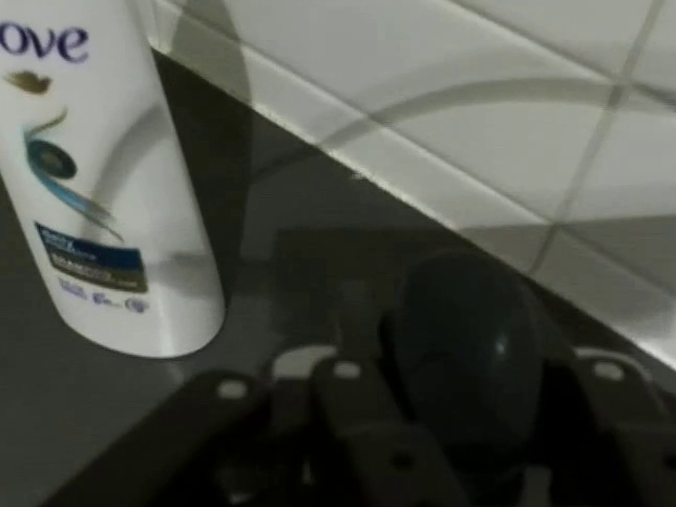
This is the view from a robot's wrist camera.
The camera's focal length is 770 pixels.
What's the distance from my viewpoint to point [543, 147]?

Around 0.296 metres.

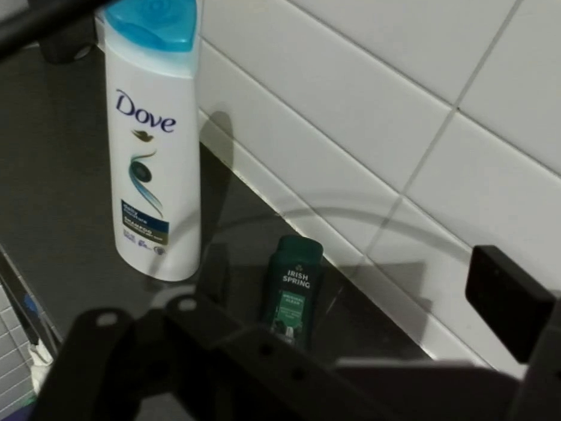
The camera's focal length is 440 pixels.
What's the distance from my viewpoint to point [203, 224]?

Around 0.406 metres.

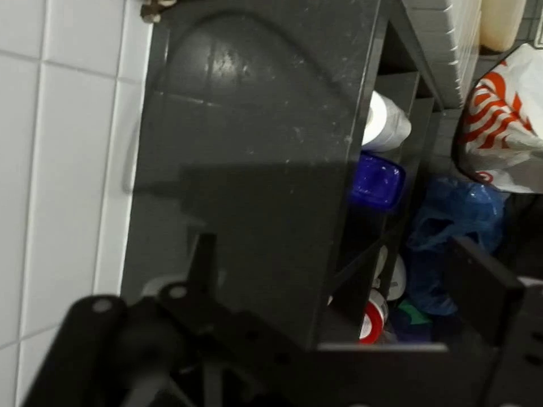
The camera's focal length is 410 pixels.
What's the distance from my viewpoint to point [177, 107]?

Around 0.390 metres.

